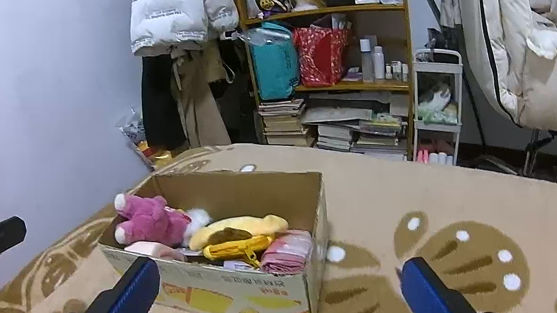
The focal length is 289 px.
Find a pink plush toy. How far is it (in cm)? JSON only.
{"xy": [150, 224], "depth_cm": 32.4}
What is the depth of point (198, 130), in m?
1.324
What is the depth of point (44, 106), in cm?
91.1
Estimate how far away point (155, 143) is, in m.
1.249
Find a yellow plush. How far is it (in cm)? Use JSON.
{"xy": [235, 229], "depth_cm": 30.0}
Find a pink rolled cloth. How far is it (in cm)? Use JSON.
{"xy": [288, 252], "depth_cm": 27.5}
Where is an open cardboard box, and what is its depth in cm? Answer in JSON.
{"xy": [235, 296], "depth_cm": 25.9}
